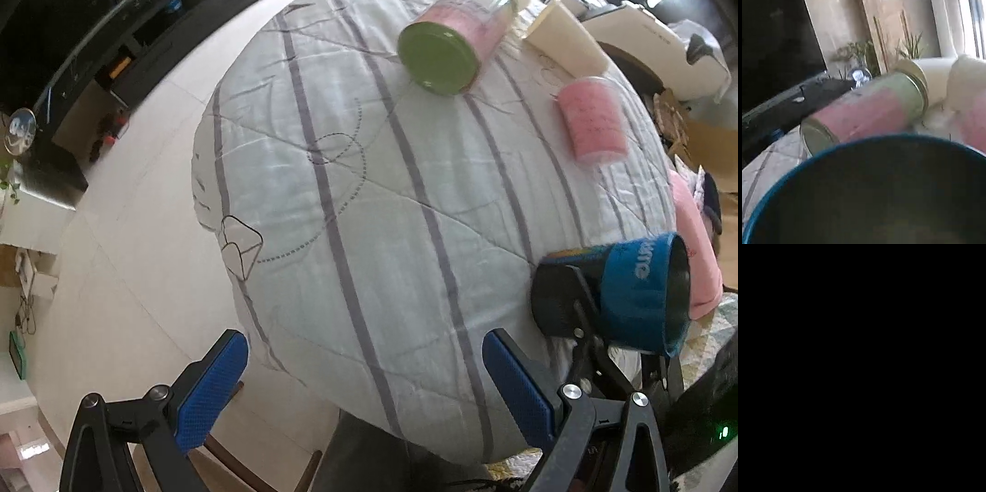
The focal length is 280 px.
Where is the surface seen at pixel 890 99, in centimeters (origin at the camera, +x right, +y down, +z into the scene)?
(2.6, -2.4, 28.1)

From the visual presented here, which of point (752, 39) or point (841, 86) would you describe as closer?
point (752, 39)

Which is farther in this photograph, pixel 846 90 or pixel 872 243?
pixel 846 90

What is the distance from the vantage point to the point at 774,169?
1.061 ft

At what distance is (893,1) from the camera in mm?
2347

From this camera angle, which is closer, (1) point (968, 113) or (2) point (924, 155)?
(2) point (924, 155)

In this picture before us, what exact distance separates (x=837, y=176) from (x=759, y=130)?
5.252 ft

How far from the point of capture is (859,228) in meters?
0.101

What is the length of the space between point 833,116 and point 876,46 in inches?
86.13

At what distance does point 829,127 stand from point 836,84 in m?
1.741

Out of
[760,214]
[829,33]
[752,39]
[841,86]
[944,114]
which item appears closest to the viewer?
[760,214]

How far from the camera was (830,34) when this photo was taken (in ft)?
7.130

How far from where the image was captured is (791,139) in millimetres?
394

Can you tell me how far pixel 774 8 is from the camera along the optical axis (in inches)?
65.92

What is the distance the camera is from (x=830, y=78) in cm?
215.1

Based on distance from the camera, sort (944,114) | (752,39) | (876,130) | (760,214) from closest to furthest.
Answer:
(760,214) → (876,130) → (944,114) → (752,39)

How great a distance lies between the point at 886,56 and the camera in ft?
7.926

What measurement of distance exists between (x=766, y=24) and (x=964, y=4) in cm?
179.6

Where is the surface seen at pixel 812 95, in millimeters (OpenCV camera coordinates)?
(-340, -184, 1837)

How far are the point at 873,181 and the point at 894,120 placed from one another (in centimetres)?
19.0

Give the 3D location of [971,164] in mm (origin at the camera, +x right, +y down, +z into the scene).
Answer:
(34, 13, 83)

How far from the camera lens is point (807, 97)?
6.097 ft

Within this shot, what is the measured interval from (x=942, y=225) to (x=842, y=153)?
48mm
